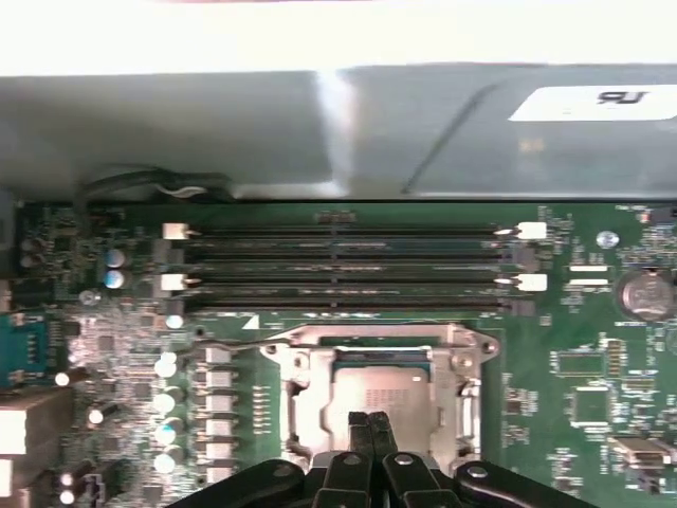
**Question:** What's the depth to the green motherboard @ x=592, y=361? A rough figure will do.
**Answer:** 18 centimetres

**Question:** ok so the cpu cover @ x=302, y=402 and pixel x=476, y=170, which one is further away from the camera in this shot
**Answer:** the cpu cover @ x=302, y=402

**Question:** How far away from the viewer does pixel x=270, y=223 sit? A rough figure will do.
**Answer:** 18 centimetres

